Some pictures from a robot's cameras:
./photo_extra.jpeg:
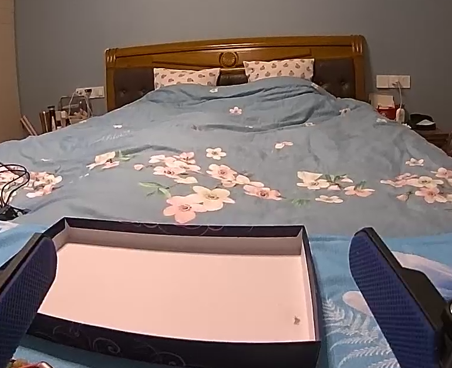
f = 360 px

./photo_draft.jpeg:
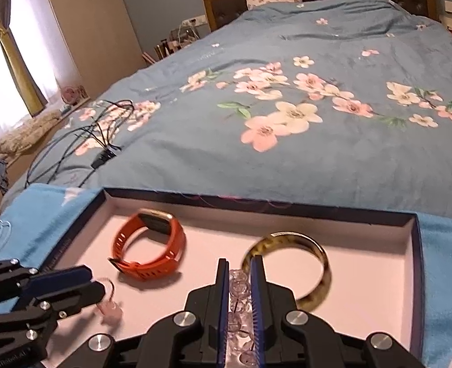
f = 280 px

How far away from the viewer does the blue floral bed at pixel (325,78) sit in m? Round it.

The blue floral bed at pixel (325,78) sits about 0.6 meters away.

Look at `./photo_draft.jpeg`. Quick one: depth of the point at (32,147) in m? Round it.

That's 1.8 meters.

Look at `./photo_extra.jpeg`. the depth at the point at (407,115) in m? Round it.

Around 2.2 meters.

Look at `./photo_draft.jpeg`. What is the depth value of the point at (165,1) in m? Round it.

The point at (165,1) sits about 2.1 meters away.

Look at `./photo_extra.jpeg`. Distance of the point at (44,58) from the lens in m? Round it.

About 2.6 meters.

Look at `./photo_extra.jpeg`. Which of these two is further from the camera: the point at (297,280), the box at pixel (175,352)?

The point at (297,280).

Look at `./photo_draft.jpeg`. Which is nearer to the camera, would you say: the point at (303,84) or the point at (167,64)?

The point at (303,84), it seems.

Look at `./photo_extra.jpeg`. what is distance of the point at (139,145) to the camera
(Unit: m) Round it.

It's 1.1 meters away.

